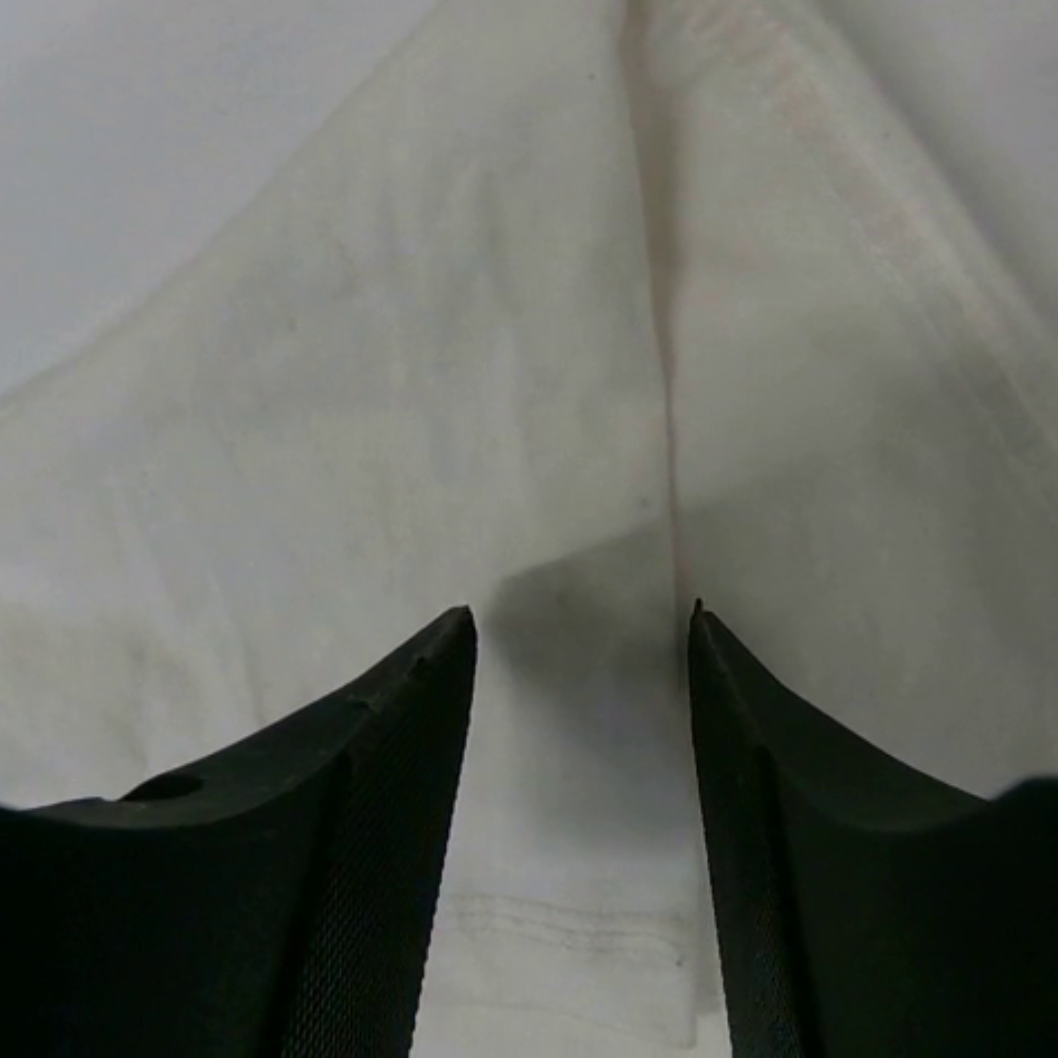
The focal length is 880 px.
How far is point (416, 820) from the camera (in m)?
0.11
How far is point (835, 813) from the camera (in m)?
0.07
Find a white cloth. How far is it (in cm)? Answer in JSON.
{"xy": [617, 320], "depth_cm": 14.7}
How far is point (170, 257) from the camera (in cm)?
16.9
